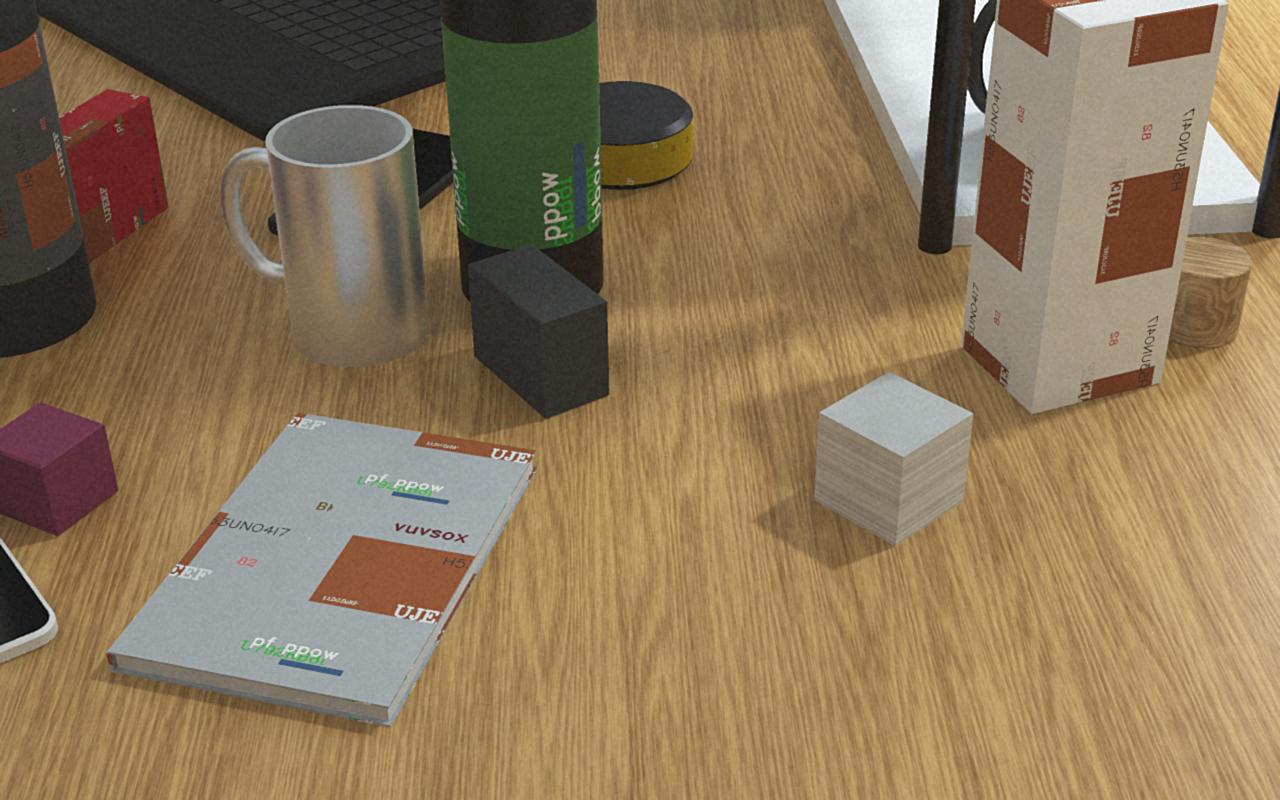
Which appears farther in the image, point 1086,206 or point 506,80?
point 506,80

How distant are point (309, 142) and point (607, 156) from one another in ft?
0.67

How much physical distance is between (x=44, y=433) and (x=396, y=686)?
8.36 inches

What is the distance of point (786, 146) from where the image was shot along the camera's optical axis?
1088mm

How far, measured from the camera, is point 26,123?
0.85 meters

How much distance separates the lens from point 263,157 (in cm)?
86.9

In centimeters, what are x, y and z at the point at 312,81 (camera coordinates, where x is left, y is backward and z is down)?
(21.1, -114.8, -20.5)

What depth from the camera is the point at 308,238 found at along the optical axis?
84.6cm

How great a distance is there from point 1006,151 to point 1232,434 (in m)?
0.17

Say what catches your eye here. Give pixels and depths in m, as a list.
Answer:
- book (330,569): 0.733 m
- cube (53,468): 0.755 m

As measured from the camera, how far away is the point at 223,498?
2.598 ft

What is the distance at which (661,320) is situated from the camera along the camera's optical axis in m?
0.92

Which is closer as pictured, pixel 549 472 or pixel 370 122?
pixel 549 472

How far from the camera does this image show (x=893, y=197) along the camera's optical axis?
1.03m

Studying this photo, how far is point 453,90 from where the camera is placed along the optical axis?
87.0 cm

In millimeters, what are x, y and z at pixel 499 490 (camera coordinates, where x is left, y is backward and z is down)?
(61, -777, 39)

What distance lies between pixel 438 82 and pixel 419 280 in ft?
1.06

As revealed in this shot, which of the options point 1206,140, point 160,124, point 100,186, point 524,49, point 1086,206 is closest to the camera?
point 1086,206
